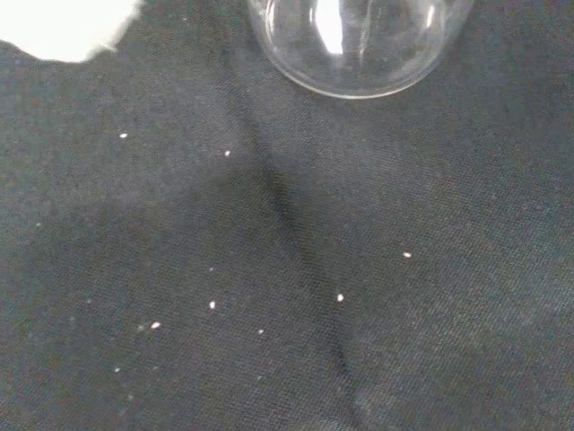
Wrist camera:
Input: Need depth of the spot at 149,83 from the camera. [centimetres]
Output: 16.2 cm
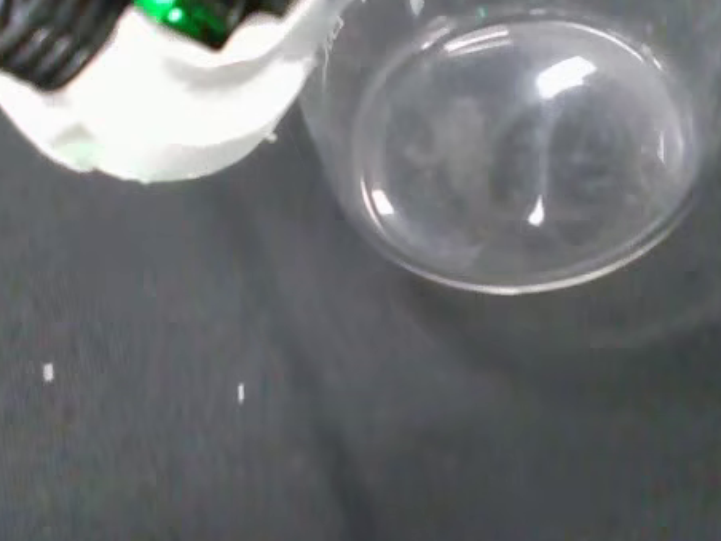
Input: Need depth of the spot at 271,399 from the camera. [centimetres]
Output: 15.2 cm
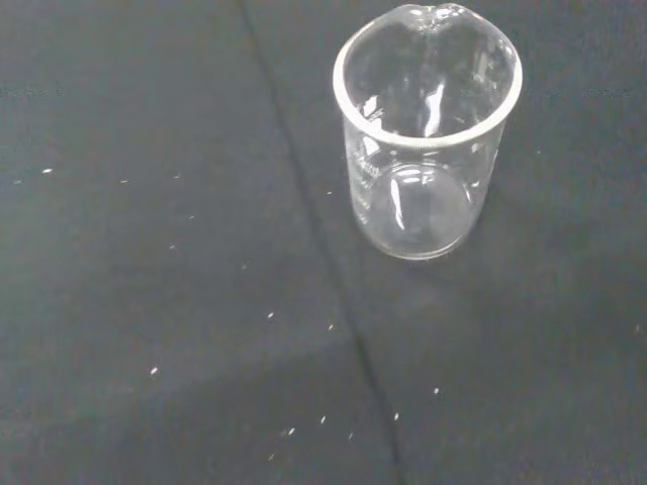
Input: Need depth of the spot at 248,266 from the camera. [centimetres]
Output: 30.8 cm
